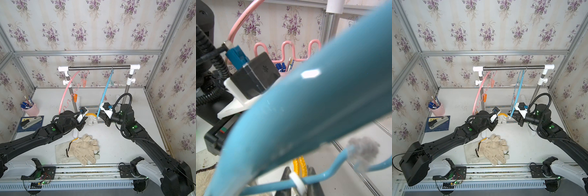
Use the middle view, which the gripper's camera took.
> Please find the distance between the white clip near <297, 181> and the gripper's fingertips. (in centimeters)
1.8 cm
